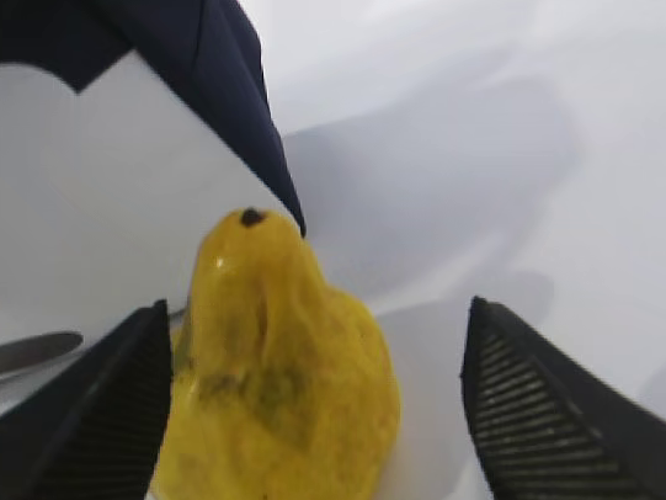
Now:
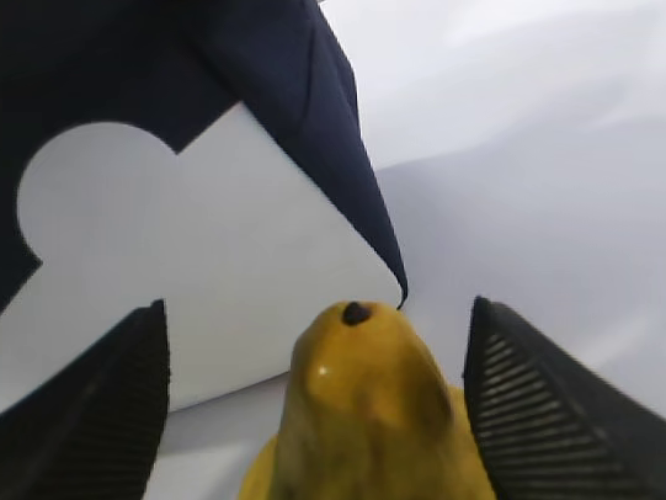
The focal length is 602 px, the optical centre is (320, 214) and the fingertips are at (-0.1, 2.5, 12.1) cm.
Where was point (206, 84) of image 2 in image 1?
[101, 33]
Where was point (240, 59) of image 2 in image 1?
[131, 12]
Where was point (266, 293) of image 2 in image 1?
[167, 224]
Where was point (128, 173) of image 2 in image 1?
[35, 109]
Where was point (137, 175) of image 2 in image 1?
[43, 112]
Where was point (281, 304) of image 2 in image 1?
[182, 234]
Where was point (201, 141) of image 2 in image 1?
[99, 83]
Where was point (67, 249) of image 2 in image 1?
out of view
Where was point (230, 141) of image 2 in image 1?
[127, 84]
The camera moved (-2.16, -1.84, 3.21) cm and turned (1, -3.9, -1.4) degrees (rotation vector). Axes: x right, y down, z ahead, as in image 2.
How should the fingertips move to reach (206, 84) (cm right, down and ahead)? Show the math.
In image 1: (101, 33)
Lens distortion: small
Without the rotation = (101, 33) rotated by (-1, 3.9, 1.4) degrees = (152, 44)
Disparity in x = 152 − 206 = -54 px
Pixels from centre = 152 − 320 = -168 px
Depth = (focal length × move right − pixels from centre × move ahead) / disparity = (602 × (-2.16) − (-168) × 3.21) / (-54) = (-1300.32 − (-539.28)) / (-54) = -761.04 / (-54) = 14.1 cm
Right of the camera = (x − centre x) × depth / focal length = (206 − 320) × 14.1 / 602 = -2.7 cm
Down from the camera = (y − centre y) × depth / focal length = (84 − 214) × 14.1 / 602 = -3.0 cm
Offset = (right, down, depth) − fingertips = (-2.7, -3.0, 14.1) − (-0.1, 2.5, 12.1) = (-2.6, -5.5, 2.0) cm
Between the fingers? no
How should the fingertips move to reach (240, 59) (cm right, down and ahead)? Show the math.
In image 1: (131, 12)
Lens distortion: small
Without the rotation = (131, 12) rotated by (-1, 3.9, 1.4) degrees = (181, 23)
Disparity in x = 181 − 240 = -59 px
Pixels from centre = 181 − 320 = -139 px
Depth = (focal length × move right − pixels from centre × move ahead) / disparity = (602 × (-2.16) − (-139) × 3.21) / (-59) = (-1300.32 − (-446.19)) / (-59) = -854.13 / (-59) = 14.5 cm
Right of the camera = (x − centre x) × depth / focal length = (240 − 320) × 14.5 / 602 = -1.9 cm
Down from the camera = (y − centre y) × depth / focal length = (59 − 214) × 14.5 / 602 = -3.7 cm
Offset = (right, down, depth) − fingertips = (-1.9, -3.7, 14.5) − (-0.1, 2.5, 12.1) = (-1.8, -6.2, 2.4) cm
Between the fingers? no
